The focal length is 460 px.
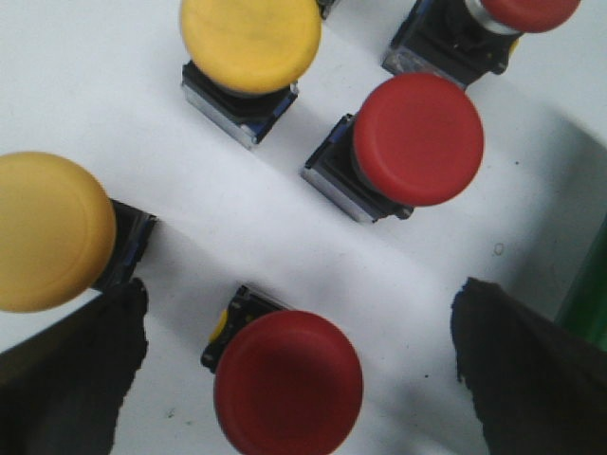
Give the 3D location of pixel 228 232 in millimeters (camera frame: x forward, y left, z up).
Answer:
(191, 31, -11)

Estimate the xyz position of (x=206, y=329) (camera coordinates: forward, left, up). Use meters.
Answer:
(0.186, 0.039, -0.049)

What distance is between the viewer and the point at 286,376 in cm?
11.7

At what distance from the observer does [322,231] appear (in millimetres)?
198

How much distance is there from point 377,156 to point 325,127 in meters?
0.08

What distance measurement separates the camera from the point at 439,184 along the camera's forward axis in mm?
129

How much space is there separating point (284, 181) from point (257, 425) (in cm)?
10.5

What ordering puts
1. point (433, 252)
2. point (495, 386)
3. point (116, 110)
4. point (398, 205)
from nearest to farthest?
point (495, 386), point (398, 205), point (116, 110), point (433, 252)

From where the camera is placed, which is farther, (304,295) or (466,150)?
(304,295)

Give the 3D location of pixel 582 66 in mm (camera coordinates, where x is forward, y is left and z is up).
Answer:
(230, -136, 68)

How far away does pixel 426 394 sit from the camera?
20.0 centimetres

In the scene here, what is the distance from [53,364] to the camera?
0.230 ft

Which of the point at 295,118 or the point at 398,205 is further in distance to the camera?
the point at 295,118

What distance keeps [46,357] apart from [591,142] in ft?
0.80

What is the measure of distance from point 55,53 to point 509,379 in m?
0.19

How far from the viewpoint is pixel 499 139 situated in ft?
0.71

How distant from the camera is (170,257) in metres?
0.18

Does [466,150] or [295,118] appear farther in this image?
[295,118]

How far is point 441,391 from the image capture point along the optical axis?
202 mm

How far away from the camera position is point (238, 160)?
194mm

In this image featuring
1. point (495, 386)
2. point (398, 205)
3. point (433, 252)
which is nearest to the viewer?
point (495, 386)

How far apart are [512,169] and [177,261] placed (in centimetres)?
15.6

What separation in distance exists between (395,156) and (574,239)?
5.50 inches
